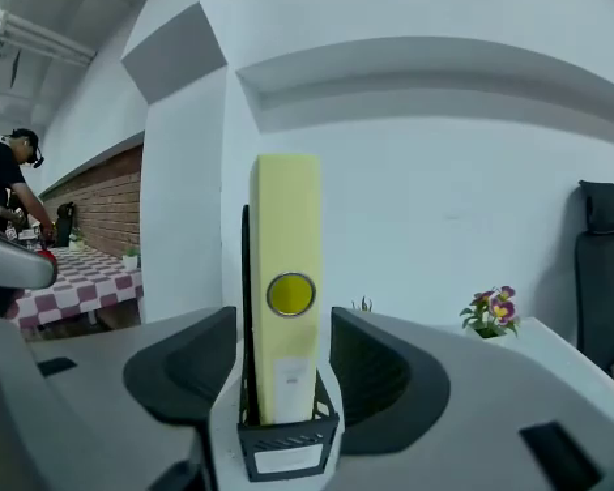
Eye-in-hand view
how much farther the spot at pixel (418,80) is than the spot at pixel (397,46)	102 mm.
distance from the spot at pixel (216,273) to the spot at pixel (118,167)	1175 mm.
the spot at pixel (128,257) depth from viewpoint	793 mm.
